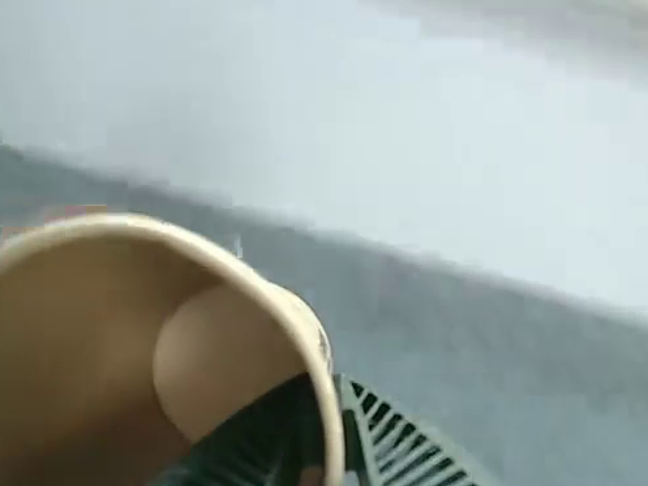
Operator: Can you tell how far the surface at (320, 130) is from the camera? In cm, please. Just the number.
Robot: 48
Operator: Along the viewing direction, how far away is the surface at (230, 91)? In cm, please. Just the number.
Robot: 48
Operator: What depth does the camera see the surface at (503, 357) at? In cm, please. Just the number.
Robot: 47
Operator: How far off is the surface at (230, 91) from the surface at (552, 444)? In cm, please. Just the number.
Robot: 36
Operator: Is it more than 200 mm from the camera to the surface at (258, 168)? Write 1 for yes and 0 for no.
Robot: 1
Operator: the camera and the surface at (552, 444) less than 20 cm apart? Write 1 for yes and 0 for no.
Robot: 0
